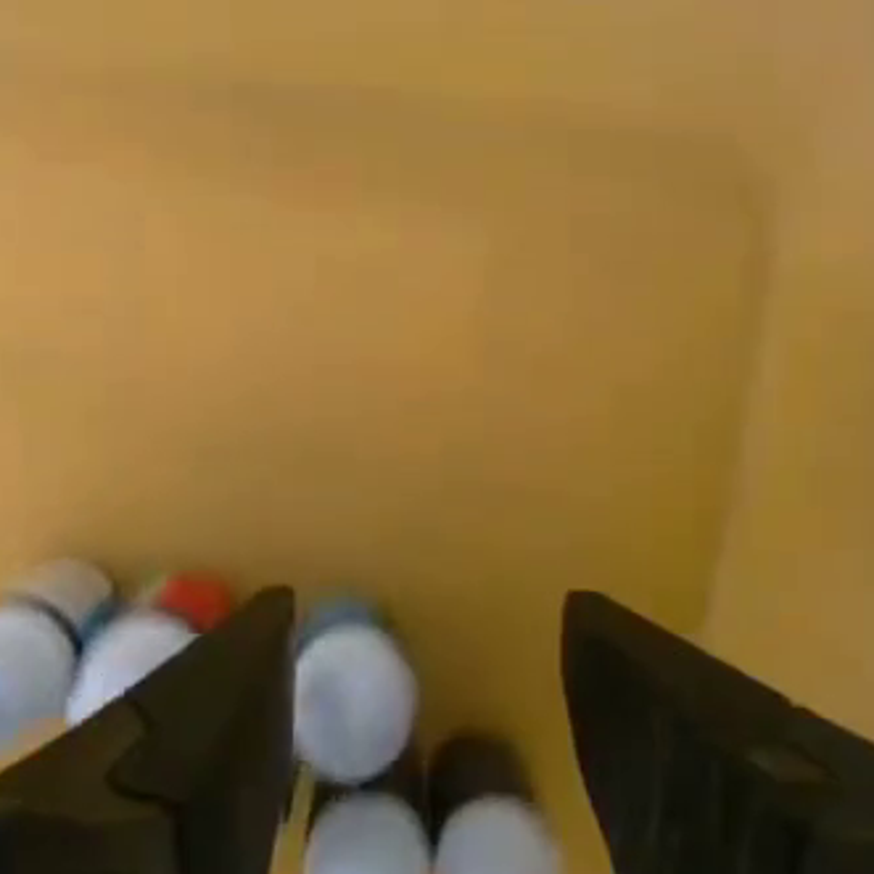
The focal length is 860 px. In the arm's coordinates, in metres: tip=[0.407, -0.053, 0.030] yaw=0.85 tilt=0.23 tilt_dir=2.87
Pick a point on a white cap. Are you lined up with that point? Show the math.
White cap: at (365, 856)
Going straight down, the gripper lands at: (438, 550)
Offset right in the image ≈ -0.009 m
Offset up in the image ≈ -0.034 m
Image right, in the arm's axes = (cos(yaw), sin(yaw)) = (cos(0.85), sin(0.85)) = (0.660, 0.751)
Image up, in the arm's axes = (-sin(yaw), cos(yaw)) = (-0.751, 0.660)
Move = offset right × image right + offset up × image up = -0.009 × (0.660, 0.751) + (-0.034) × (-0.751, 0.660) = (0.020, -0.029) m
Goal = tip + move = (0.407, -0.053) + (0.020, -0.029) = (0.427, -0.082) m
Distance to move = √(0.020² + (-0.029)²) = 0.035 m
Lined up (within 0.02 m)? 0.035 ≥ 0.02, so no
